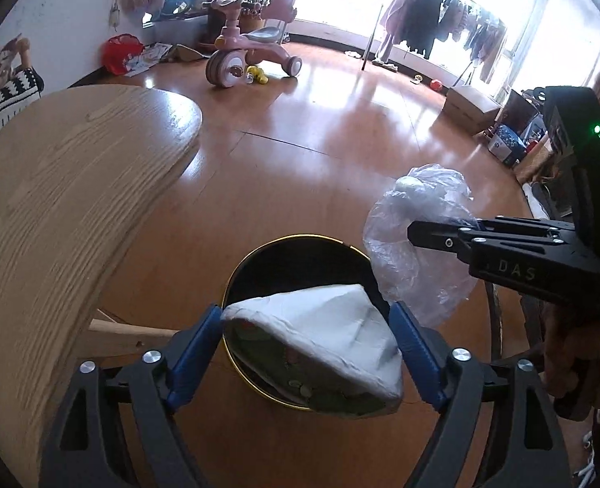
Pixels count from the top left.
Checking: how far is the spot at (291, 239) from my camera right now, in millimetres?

356

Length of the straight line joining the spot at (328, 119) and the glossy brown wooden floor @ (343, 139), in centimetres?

17.6

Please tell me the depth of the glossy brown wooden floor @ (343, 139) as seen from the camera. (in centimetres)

103.9

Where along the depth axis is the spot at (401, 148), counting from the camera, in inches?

44.3

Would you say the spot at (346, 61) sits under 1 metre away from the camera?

No.

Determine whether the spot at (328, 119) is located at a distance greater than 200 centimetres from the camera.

No.

